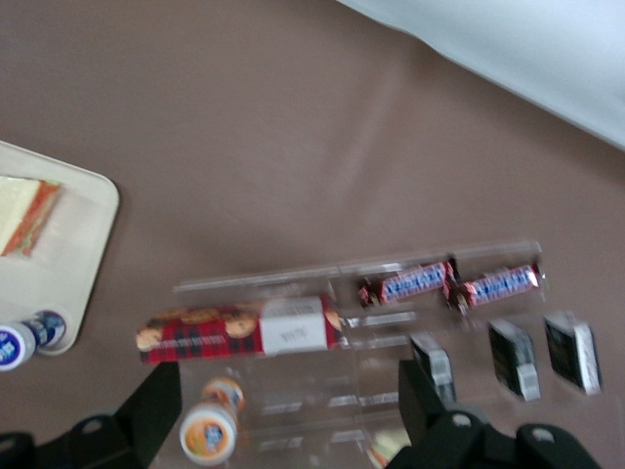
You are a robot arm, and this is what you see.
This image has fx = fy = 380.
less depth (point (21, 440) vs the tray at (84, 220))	point (21, 440)
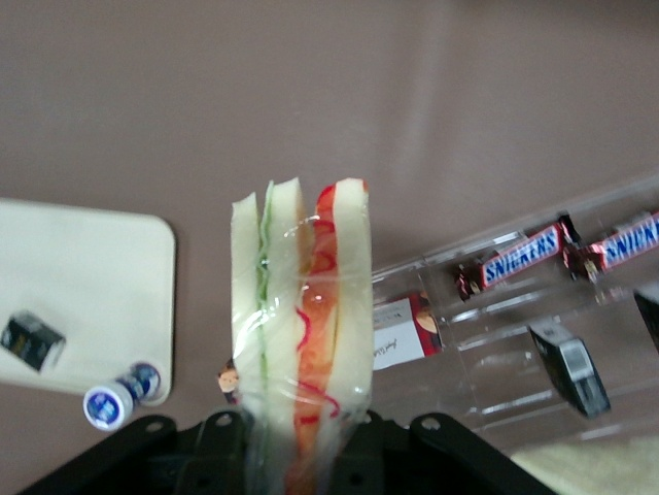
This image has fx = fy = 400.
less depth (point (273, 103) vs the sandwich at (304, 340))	the sandwich at (304, 340)
